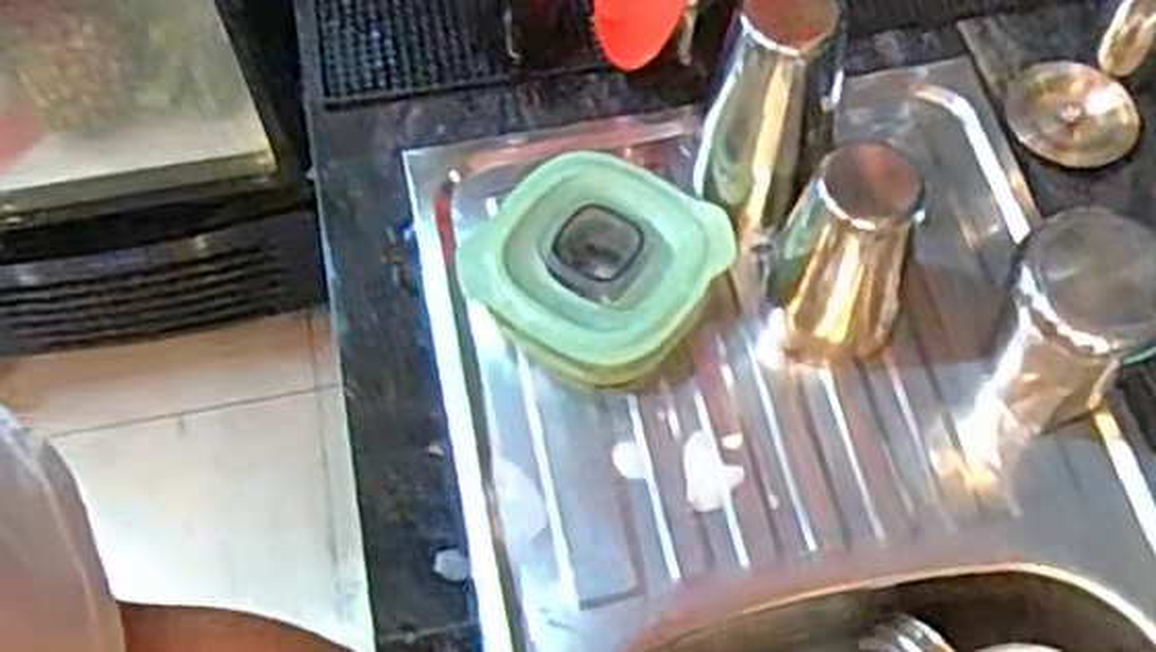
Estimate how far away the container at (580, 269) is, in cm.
73.9
